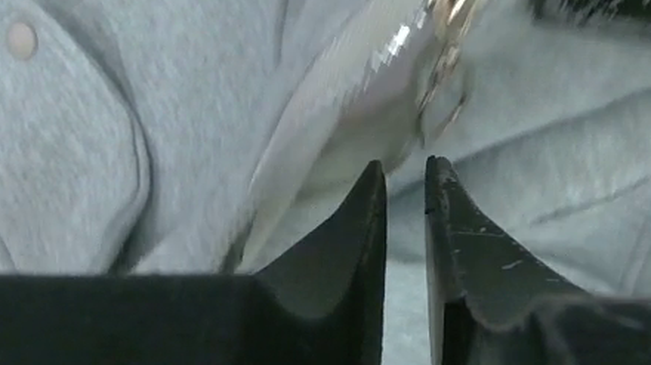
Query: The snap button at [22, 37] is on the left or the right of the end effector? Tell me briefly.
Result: Left, as far as I can tell.
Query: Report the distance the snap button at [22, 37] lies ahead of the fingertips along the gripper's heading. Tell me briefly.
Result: About 95 millimeters, forward only.
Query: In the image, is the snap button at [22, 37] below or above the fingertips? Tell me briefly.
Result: In the image, the snap button at [22, 37] is above the fingertips.
